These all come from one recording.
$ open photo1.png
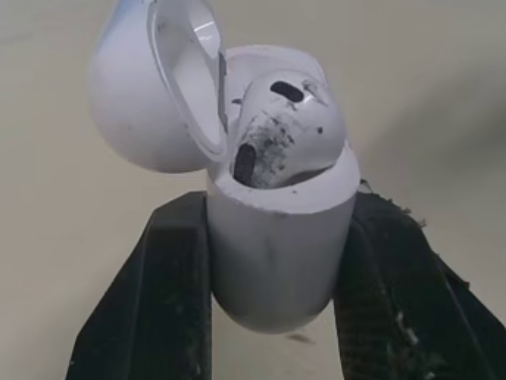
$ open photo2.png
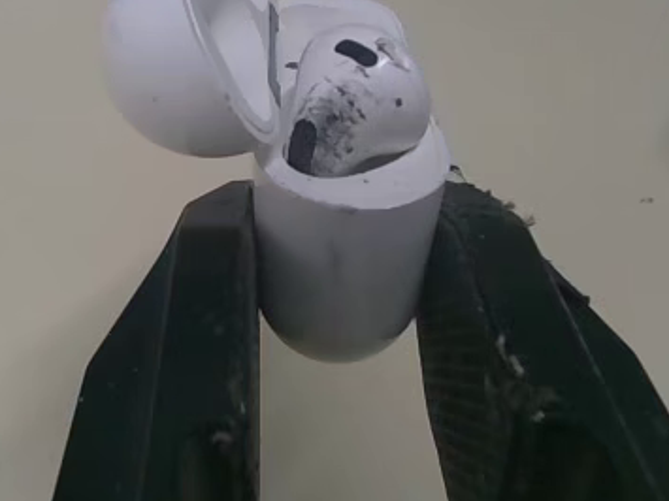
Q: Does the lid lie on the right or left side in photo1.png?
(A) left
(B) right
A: A
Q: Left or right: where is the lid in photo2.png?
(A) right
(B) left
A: B
